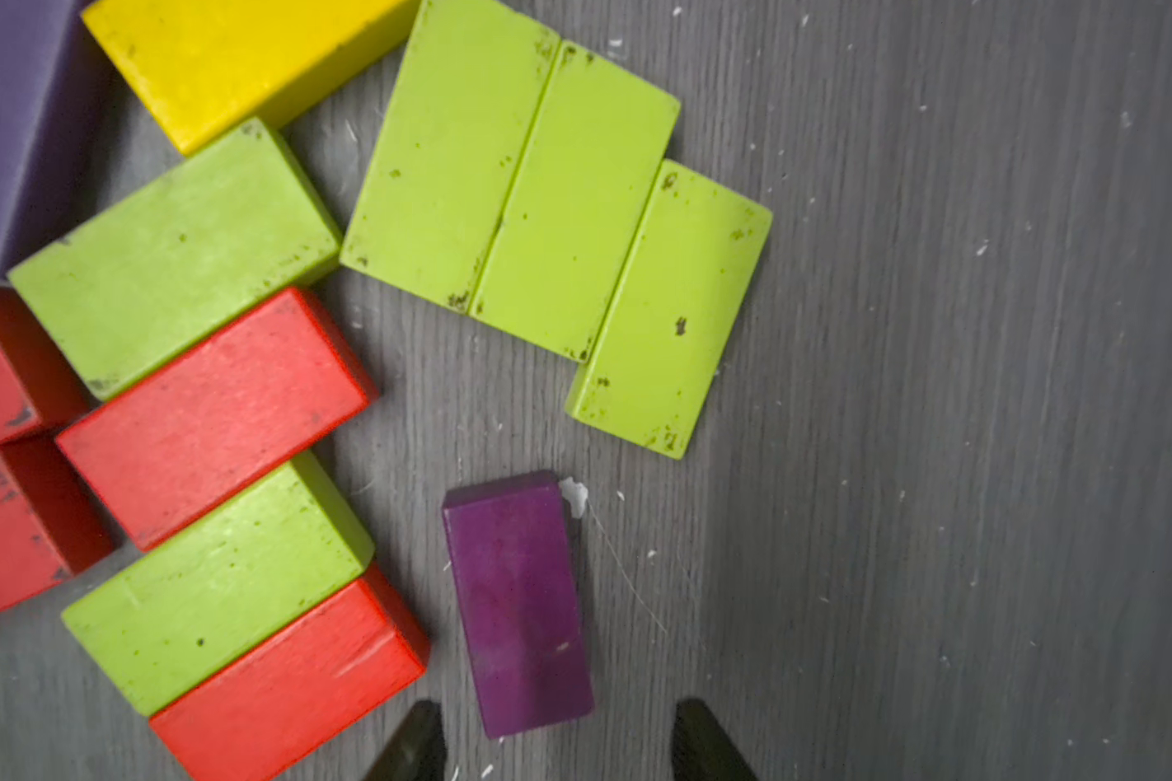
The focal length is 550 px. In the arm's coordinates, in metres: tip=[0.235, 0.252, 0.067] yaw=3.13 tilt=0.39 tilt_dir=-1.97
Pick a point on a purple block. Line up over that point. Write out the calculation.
Purple block: pixel (506, 527)
Spot straight below the gripper: (548, 613)
Gap right in the picture ≈ -0.010 m
Gap up in the picture ≈ 0.021 m
Picture right, in the arm's axes = (cos(yaw), sin(yaw)) = (cos(3.13), sin(3.13)) = (-1.000, 0.012)
Picture up, in the arm's axes = (-sin(yaw), cos(yaw)) = (-0.012, -1.000)
Move = gap right × picture right + gap up × picture up = -0.010 × (-1.000, 0.012) + 0.021 × (-0.012, -1.000) = (0.010, -0.021) m
Goal = tip + move = (0.235, 0.252) + (0.010, -0.021) = (0.245, 0.231) m
Length of the move = √(0.010² + (-0.021)²) = 0.023 m
Lined up to begin with (within 0.02 m)? 0.023 ≥ 0.02, so no
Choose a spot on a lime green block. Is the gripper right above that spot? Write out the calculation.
Lime green block: pixel (226, 232)
Spot straight below the gripper: (548, 613)
Gap right in the picture ≈ -0.067 m
Gap up in the picture ≈ 0.083 m
Picture right, in the arm's axes = (cos(yaw), sin(yaw)) = (cos(3.13), sin(3.13)) = (-1.000, 0.012)
Picture up, in the arm's axes = (-sin(yaw), cos(yaw)) = (-0.012, -1.000)
Move = gap right × picture right + gap up × picture up = -0.067 × (-1.000, 0.012) + 0.083 × (-0.012, -1.000) = (0.066, -0.084) m
Goal = tip + move = (0.235, 0.252) + (0.066, -0.084) = (0.301, 0.168) m
Length of the move = √(0.066² + (-0.084)²) = 0.107 m
Lined up (within 0.02 m)? 0.107 ≥ 0.02, so no
